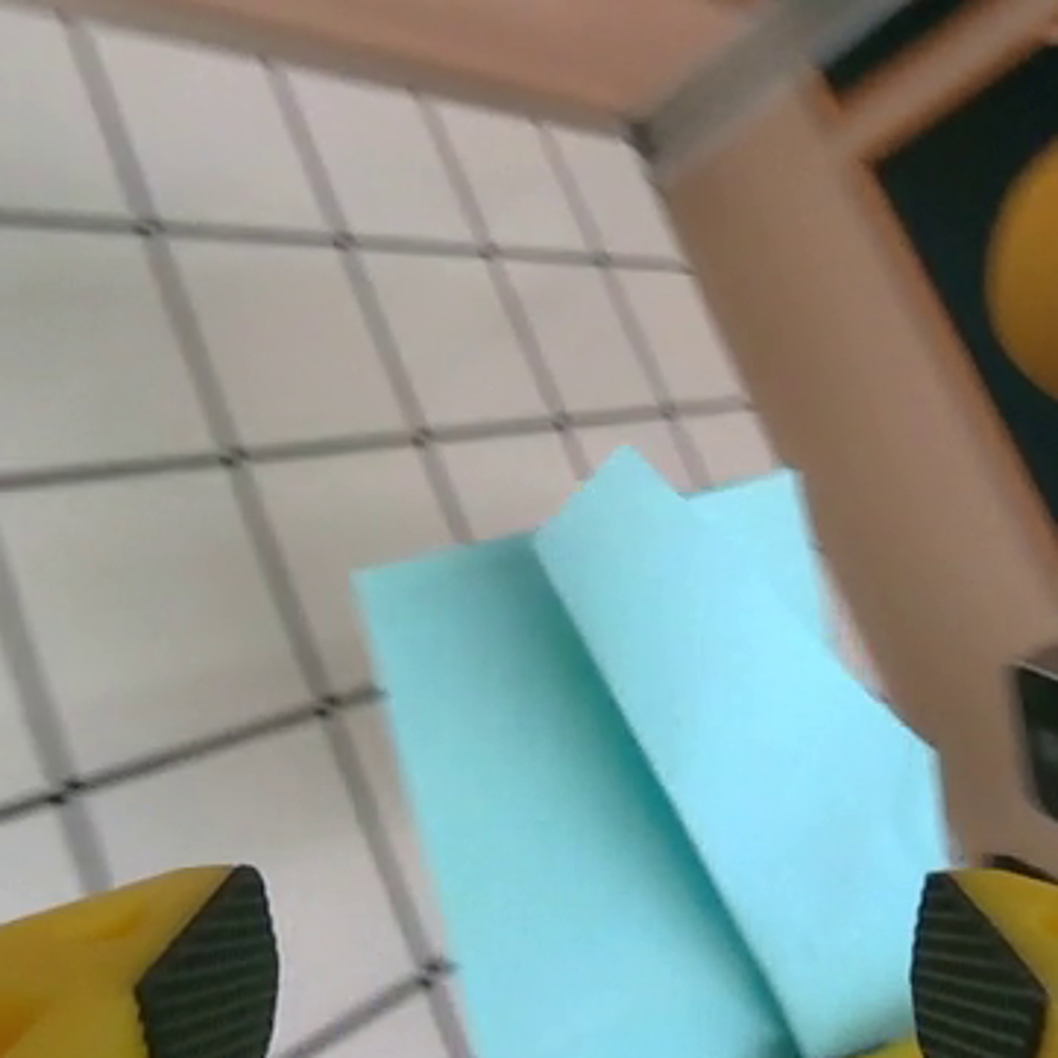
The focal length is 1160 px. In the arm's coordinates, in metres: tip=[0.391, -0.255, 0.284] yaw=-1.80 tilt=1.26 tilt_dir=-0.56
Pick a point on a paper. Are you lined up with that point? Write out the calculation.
Paper: pixel (643, 789)
Where the gripper would land if lowered straight down: left of the picture
Gap right in the picture ≈ 0.091 m
Gap up in the picture ≈ 0.062 m
Picture right, in the arm's axes = (cos(yaw), sin(yaw)) = (cos(-1.80), sin(-1.80)) = (-0.227, -0.974)
Picture up, in the arm's axes = (-sin(yaw), cos(yaw)) = (0.974, -0.227)
Move = gap right * picture right + gap up * picture up = 0.091 * (-0.227, -0.974) + 0.062 * (0.974, -0.227) = (0.040, -0.103) m
Goal = tip + move = (0.391, -0.255) + (0.040, -0.103) = (0.431, -0.358) m
Distance to move = sqrt(0.040^2 + (-0.103)^2) = 0.110 m
Lined up (within 0.02 m)? 0.110 >= 0.02, so no
